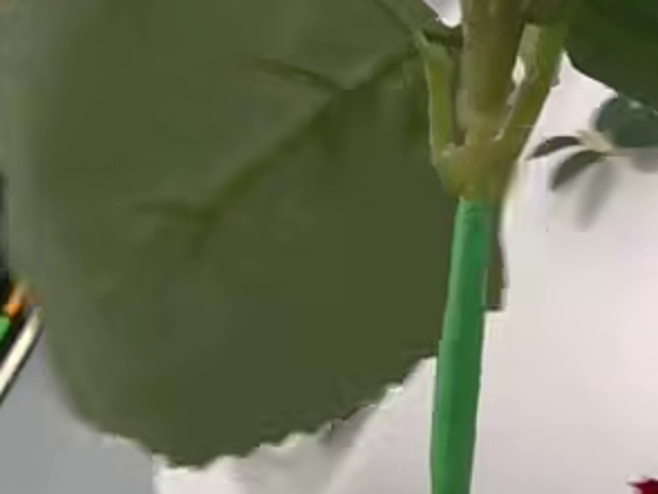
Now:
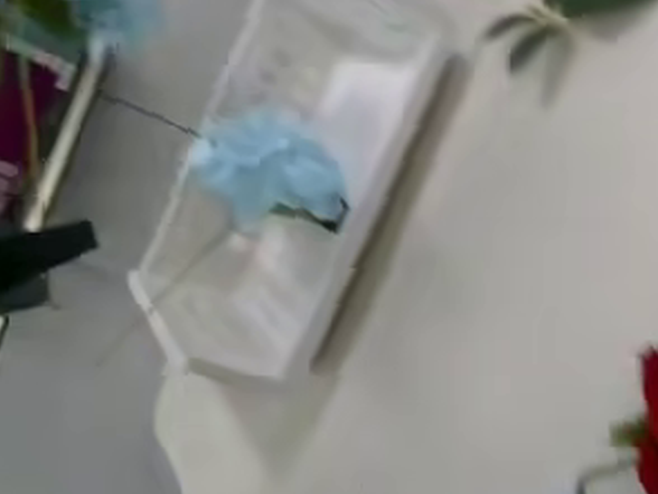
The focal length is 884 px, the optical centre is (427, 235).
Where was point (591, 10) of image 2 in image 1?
[636, 143]
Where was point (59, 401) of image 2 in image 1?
[64, 438]
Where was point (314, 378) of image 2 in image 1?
[323, 455]
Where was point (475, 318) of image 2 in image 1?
[485, 422]
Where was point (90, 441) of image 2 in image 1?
[87, 484]
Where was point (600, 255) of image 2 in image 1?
[615, 380]
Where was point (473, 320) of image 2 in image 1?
[483, 424]
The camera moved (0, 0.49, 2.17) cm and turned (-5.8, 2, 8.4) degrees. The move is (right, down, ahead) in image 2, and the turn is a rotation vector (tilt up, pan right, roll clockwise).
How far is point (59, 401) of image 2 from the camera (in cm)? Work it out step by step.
In image 1: (64, 438)
Lens distortion: small
Corrected for the turn = (64, 438) rotated by (5.8, -2, -8.4) degrees = (63, 400)
Parallax in x = 63 - 59 = 4 px, too small to triangulate
Depth ≈ 236.7 cm
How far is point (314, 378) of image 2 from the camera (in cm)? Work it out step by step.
In image 1: (323, 455)
Lens distortion: small
Corrected for the turn = (323, 455) rotated by (5.8, -2, -8.4) degrees = (320, 378)
Parallax in x = 320 - 314 = 6 px, too small to triangulate
Depth ≈ 77.5 cm
